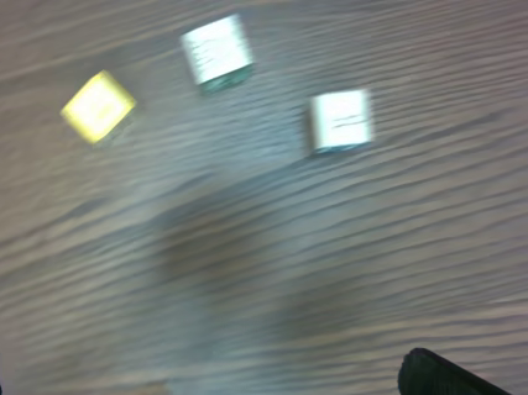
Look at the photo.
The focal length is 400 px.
### If the gripper were lined up over the cream cube at <340, 109> but meant to reach the yellow cube at <102, 104>, which way should it shift in the image, right or left?
left

### After trading the spots of the yellow cube at <102, 104> and the cream cube at <340, 109>, which way would the yellow cube at <102, 104> have moved in the picture, left or right?
right

